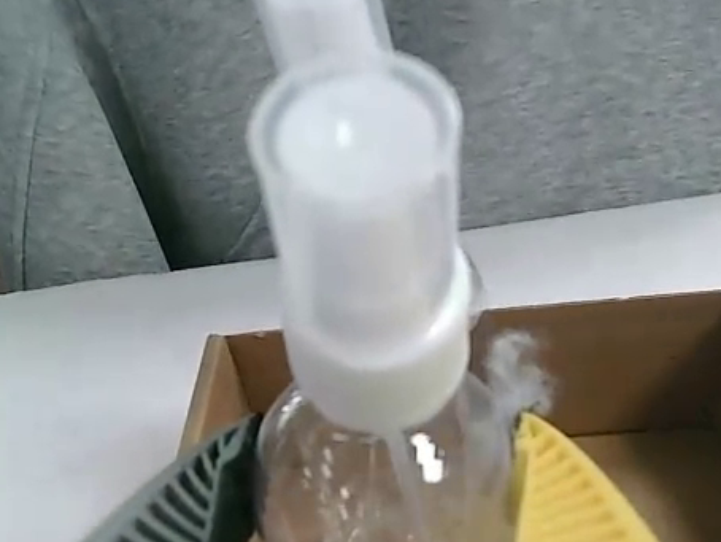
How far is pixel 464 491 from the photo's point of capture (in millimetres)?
102

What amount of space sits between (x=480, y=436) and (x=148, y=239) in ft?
0.97

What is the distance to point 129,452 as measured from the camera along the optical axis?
24.9cm

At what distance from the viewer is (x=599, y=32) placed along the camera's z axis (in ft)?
1.05

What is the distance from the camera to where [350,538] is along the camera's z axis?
10.1 centimetres

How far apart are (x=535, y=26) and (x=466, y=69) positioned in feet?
0.11

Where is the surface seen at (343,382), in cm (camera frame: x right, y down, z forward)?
(-0.2, 1.4, 9.3)

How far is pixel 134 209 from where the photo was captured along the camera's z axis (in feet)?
1.17

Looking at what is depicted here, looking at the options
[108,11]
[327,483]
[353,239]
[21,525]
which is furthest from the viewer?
[108,11]

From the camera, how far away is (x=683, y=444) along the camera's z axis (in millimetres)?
223

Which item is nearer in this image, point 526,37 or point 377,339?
point 377,339

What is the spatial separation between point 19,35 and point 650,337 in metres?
0.28

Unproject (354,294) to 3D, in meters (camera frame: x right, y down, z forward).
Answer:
(-0.001, 0.003, 0.084)

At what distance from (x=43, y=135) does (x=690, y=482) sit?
0.30 m

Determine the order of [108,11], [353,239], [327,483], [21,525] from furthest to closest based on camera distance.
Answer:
[108,11] → [21,525] → [327,483] → [353,239]

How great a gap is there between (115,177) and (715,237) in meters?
0.28

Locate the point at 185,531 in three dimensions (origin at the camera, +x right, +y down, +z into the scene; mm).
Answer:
(-23, 35, 93)

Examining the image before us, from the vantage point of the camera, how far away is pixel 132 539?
0.09 m

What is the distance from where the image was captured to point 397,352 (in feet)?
0.29

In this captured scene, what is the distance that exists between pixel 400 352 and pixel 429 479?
0.074 feet

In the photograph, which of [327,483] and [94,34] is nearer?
[327,483]

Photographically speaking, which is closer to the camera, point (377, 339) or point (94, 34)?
point (377, 339)

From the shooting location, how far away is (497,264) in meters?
0.32
